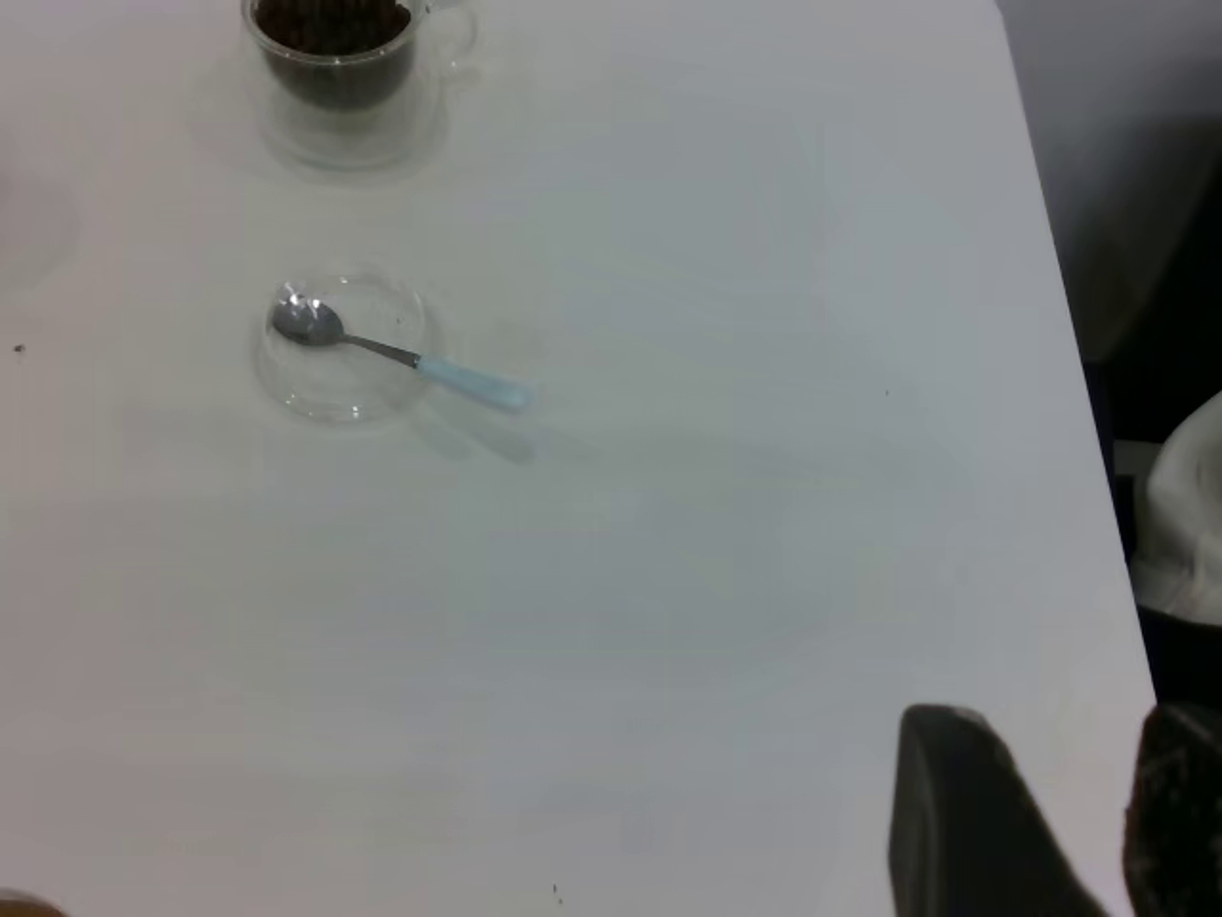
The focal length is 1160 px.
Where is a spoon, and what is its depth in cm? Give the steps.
Location: (302, 319)
Opposite edges: (275, 307), (517, 412)
Span in the image = √((517 - 275)² + (412 - 307)²) = 264 px
Physical span ≈ 12.7 cm
Distance from the camera = focal length × physical span / span in the image = 1160 × 12.7 / 264 = 55.8 cm
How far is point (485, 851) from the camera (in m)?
0.446
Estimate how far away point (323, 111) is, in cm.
59.7
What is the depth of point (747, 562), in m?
0.517
